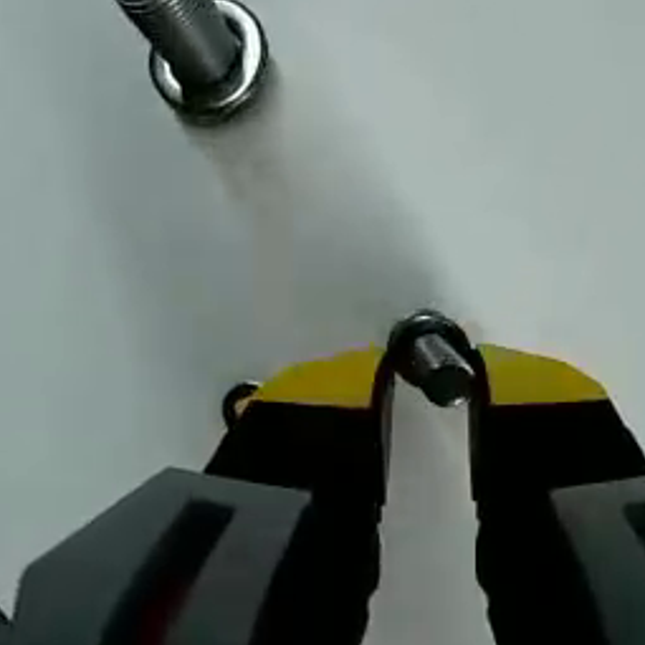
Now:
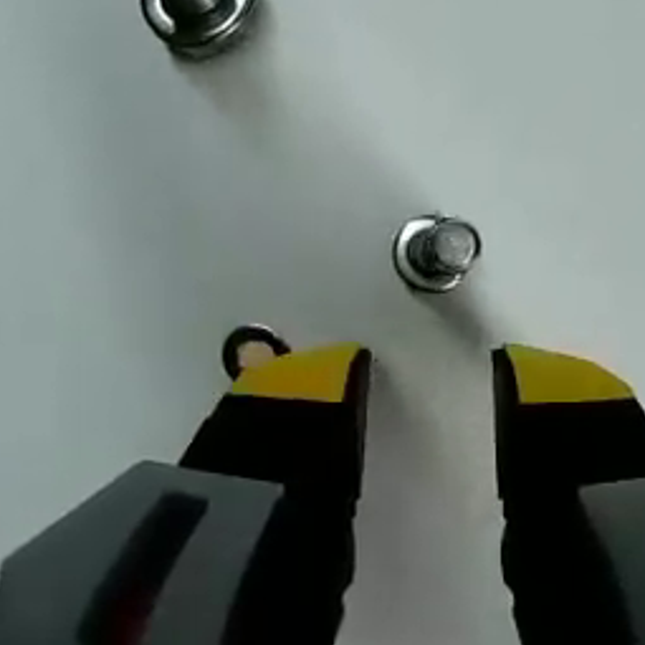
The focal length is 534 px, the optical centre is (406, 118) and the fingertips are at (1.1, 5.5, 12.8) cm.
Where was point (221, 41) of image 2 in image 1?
[230, 110]
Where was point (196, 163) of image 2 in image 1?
[201, 227]
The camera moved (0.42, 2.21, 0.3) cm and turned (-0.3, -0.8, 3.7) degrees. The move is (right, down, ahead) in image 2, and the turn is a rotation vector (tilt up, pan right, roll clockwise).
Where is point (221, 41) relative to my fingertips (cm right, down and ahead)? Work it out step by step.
Same point in image 1: (230, 110)
Lens distortion: small
Corrected for the turn = (230, 110) rotated by (0.3, 0.8, -3.7) degrees = (238, 118)
Parallax in y = 118 - 41 = 77 px
Pixels from centre = 118 - 118 = 0 px
Depth = (focal length * move down - pixels from centre * move ahead) / parallax = (534 * 2.21 - 0 * 0.3) / 77 = (1180.14 - 0) / 77 = 1180.14 / 77 = 15.3 cm
Right of the camera ~ -5.6 cm
Down from the camera ~ -2.3 cm
Offset = (right, down, depth) - fingertips = (-5.6, -2.3, 15.3) - (1.1, 5.5, 12.8) = (-6.7, -7.8, 2.5) cm
Between the fingers? no
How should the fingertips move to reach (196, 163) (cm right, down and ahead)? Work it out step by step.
Same point in image 1: (201, 227)
Lens distortion: too large to triangulate
Depth by eye ~ 14.5 cm
Right of the camera ~ -6.1 cm
Down from the camera ~ 1.3 cm
Offset = (right, down, depth) - fingertips = (-6.1, 1.3, 14.5) - (1.1, 5.5, 12.8) = (-7.2, -4.2, 1.7) cm
Between the fingers? no
